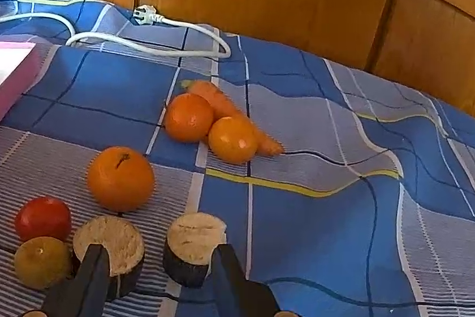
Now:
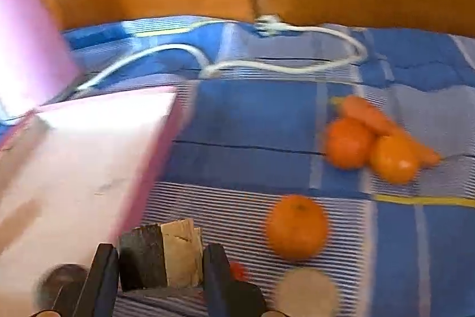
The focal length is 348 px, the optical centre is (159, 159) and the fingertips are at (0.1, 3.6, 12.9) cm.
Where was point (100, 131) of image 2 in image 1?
out of view
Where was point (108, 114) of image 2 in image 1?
out of view
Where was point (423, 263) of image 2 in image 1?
[247, 234]
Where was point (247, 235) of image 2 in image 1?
[75, 183]
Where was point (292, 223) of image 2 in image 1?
[113, 173]
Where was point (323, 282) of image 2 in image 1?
[132, 231]
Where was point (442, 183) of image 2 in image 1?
[279, 171]
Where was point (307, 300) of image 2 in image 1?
[115, 240]
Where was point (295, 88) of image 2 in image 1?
[151, 68]
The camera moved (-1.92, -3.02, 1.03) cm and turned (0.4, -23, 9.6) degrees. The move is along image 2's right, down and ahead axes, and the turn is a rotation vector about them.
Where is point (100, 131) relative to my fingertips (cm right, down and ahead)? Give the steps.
Same point in image 1: out of view, so can't triangulate
Depth: about 36.2 cm
Right of the camera = (x - centre x) * depth / focal length = (100 - 159) * 36.2 / 348 = -6.1 cm
Down from the camera = (y - centre y) * depth / focal length = (131 - 159) * 36.2 / 348 = -2.9 cm
From the fingertips = (right, down, depth) - fingertips = (-6.1, -2.9, 36.2) - (0.1, 3.6, 12.9) = (-6.2, -6.5, 23.3) cm
Is that point where the fingertips would close? no
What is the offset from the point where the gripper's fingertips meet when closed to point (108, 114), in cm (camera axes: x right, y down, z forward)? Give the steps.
Same point in image 1: out of view, so can't triangulate
Depth: about 36.7 cm
Right of the camera = (x - centre x) * depth / focal length = (108 - 159) * 36.7 / 348 = -5.4 cm
Down from the camera = (y - centre y) * depth / focal length = (114 - 159) * 36.7 / 348 = -4.7 cm
From the fingertips = (right, down, depth) - fingertips = (-5.4, -4.7, 36.7) - (0.1, 3.6, 12.9) = (-5.5, -8.3, 23.8) cm
Is that point where the fingertips would close? no
